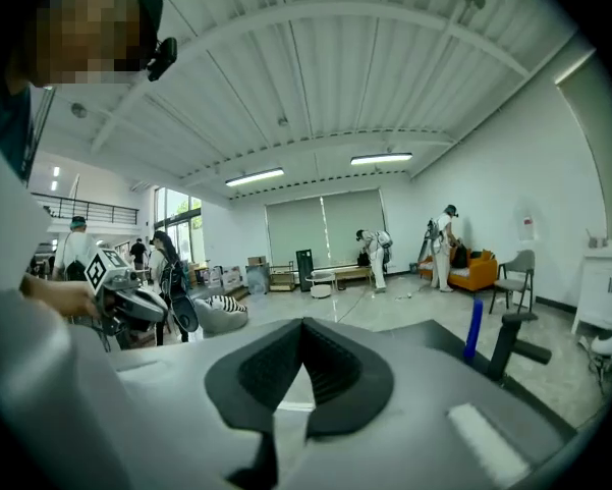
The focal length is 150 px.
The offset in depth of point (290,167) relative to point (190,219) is -7.2 feet.
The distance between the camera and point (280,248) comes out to 15.9 feet.
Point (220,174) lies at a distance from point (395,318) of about 13.2 feet.
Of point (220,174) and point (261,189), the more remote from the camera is point (261,189).
